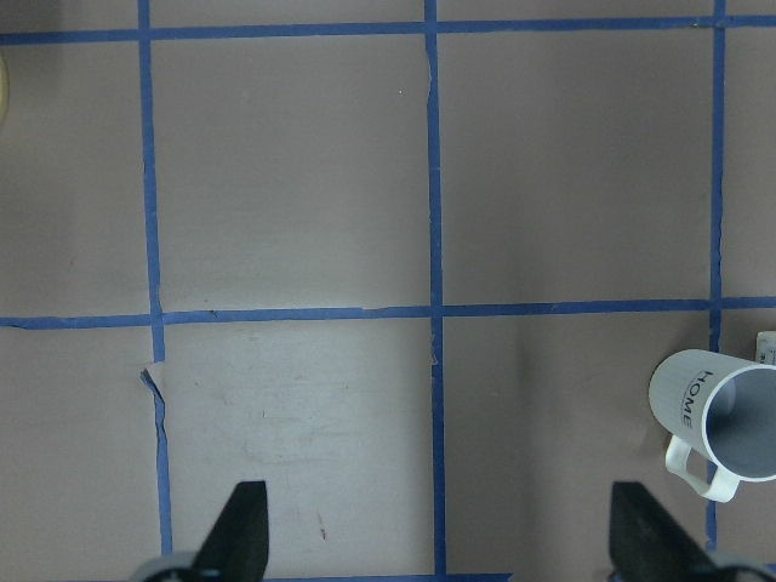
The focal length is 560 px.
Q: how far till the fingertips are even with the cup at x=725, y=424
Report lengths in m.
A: 0.306 meters.
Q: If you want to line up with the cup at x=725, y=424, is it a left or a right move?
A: Right.
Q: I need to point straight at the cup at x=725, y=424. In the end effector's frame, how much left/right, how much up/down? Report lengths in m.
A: 0.267 meters to the right, 0.088 meters down.
